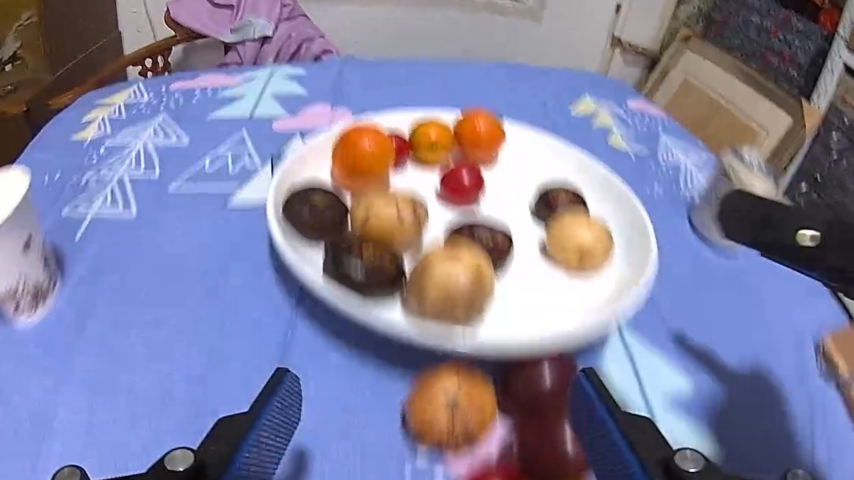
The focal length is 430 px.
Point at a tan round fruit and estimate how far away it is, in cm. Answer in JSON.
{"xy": [453, 401], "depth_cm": 17.3}
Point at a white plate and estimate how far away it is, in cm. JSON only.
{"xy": [542, 311], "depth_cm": 23.8}
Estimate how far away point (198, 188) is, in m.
0.296
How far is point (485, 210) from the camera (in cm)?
30.8
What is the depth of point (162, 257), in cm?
24.2
